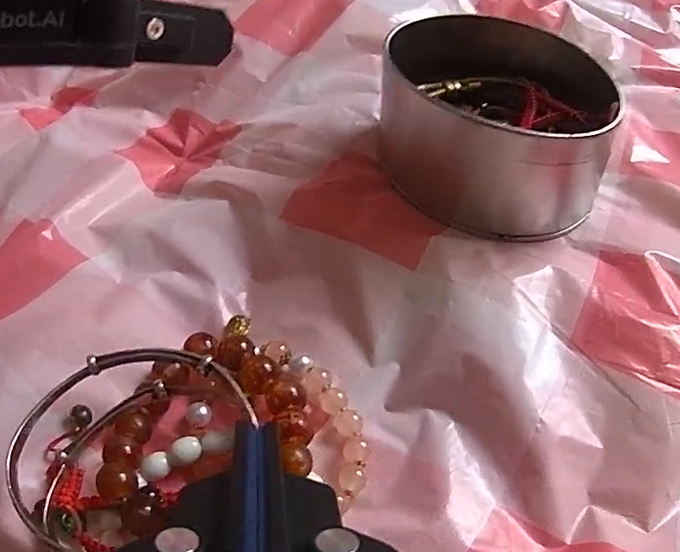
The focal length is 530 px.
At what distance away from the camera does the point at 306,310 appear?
0.582 ft

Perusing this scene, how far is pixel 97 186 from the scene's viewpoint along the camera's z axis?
21.9 cm

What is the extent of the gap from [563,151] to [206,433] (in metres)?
0.14

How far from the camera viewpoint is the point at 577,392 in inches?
5.68

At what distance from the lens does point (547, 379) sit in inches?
5.77

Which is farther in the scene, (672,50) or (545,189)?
(672,50)

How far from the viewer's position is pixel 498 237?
187 mm

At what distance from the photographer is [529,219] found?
0.600 feet

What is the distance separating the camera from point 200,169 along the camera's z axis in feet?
0.77

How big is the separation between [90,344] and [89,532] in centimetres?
6.5

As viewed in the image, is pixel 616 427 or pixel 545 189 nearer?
pixel 616 427

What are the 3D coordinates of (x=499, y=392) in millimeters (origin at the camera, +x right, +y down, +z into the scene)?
(47, 32, 145)

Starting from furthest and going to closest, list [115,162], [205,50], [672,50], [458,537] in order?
1. [672,50]
2. [115,162]
3. [205,50]
4. [458,537]

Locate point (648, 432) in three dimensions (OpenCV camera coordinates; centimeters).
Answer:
(9.4, 4.4, 13.4)

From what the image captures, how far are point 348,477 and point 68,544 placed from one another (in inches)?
3.09

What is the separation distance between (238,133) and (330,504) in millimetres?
192

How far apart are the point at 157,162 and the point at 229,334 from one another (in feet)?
0.41

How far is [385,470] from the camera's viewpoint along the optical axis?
0.14 metres

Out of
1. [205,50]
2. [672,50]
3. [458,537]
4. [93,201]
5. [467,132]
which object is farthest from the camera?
[672,50]

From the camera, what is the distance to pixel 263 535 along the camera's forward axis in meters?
0.08

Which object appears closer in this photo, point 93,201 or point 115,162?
point 93,201

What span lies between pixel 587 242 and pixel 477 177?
0.05 metres

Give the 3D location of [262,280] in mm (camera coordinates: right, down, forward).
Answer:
(-27, 2, 186)
